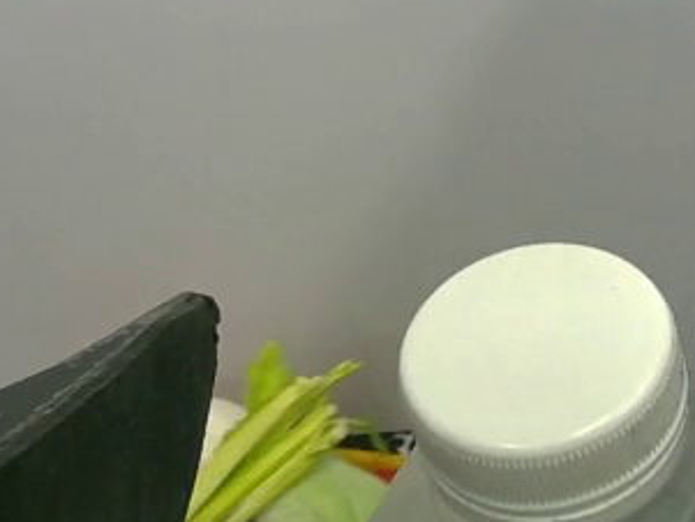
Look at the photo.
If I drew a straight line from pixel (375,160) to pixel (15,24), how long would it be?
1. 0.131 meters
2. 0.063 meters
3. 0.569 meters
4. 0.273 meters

4. 0.273 meters

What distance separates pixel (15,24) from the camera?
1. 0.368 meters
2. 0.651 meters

2. 0.651 meters

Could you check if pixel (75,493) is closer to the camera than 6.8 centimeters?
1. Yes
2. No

2. No

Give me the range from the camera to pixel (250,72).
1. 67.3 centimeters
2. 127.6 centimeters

1. 67.3 centimeters

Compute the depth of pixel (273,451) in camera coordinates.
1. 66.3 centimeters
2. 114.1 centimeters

1. 66.3 centimeters

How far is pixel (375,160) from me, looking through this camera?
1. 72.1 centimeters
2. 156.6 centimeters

1. 72.1 centimeters

